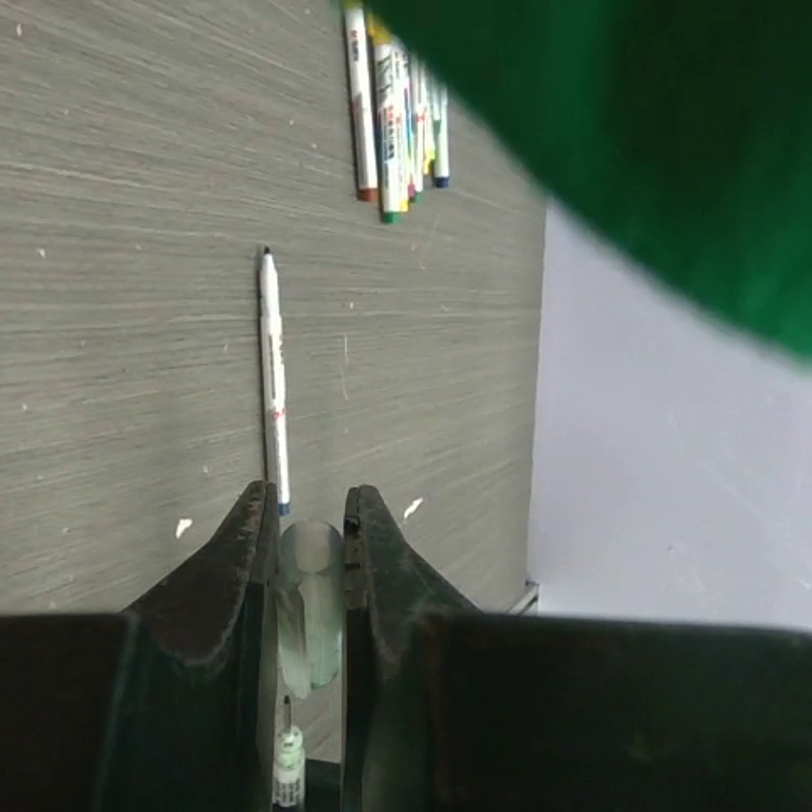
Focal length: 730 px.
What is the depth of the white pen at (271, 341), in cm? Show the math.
True size ≈ 13.1 cm
Opposite edges: (267, 247), (280, 514)
Apparent size = √((280 - 267)² + (514 - 247)²) = 267 px
Depth = focal length × true size / apparent size = 730 × 13.1 / 267 = 35.8 cm
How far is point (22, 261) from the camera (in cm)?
24.2
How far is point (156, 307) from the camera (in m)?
0.294
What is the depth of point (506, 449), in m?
0.674
